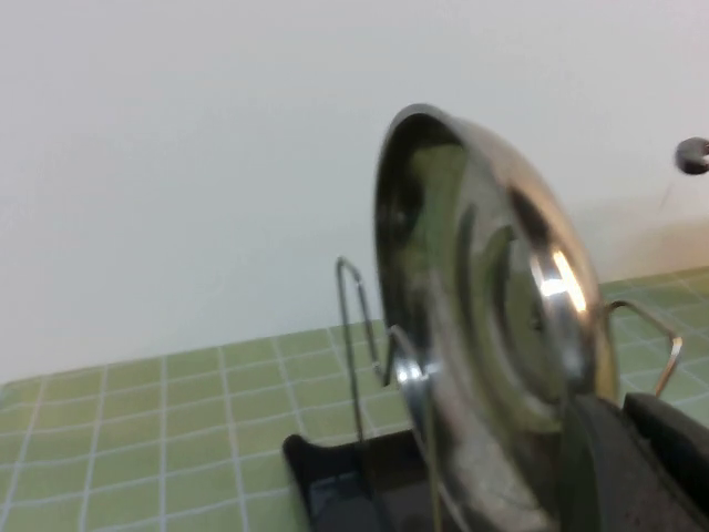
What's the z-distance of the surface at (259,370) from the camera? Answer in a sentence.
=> Its depth is about 587 mm.
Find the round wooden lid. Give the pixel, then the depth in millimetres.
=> I'd need a view that shows the round wooden lid, and this one doesn't.
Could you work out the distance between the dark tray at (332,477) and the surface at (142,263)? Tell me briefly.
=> About 258 mm, straight-line.
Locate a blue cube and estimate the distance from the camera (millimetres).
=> I'd need a view that shows the blue cube, and this one doesn't.
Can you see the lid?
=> yes
